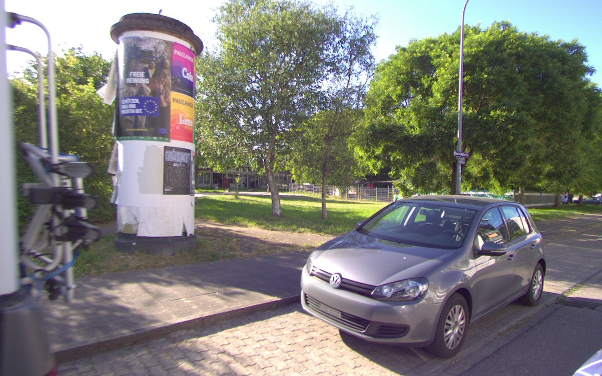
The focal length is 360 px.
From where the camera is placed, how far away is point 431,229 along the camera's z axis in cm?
538

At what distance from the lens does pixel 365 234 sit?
14.8 ft

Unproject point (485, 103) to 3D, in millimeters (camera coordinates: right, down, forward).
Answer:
(7044, -3081, 13805)

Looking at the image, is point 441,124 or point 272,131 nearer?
point 272,131

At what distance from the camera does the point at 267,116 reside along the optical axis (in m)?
12.3

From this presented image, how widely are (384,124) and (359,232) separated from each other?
10.9m

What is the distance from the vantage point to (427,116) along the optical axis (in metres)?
14.5

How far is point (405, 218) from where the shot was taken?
5.59m

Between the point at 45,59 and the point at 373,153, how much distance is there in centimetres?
1455

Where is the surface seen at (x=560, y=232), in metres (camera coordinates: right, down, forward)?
(9.24, 1.51, 12.80)

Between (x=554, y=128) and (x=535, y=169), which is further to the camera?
(x=535, y=169)

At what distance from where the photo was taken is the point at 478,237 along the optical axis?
393 cm

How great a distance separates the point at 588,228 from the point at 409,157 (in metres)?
7.93

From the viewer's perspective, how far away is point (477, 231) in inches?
161

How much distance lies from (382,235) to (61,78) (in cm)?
356

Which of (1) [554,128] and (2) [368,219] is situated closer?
(2) [368,219]

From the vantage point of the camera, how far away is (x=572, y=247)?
1023 centimetres

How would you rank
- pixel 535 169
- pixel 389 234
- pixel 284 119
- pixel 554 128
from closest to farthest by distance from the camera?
1. pixel 389 234
2. pixel 284 119
3. pixel 554 128
4. pixel 535 169

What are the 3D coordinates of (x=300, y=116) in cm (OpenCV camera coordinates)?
(-1, -207, 1089)

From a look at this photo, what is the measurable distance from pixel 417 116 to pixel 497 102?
9.17 ft

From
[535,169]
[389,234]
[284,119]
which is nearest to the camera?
[389,234]

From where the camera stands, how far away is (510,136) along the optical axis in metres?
13.8

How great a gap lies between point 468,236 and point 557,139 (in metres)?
15.0
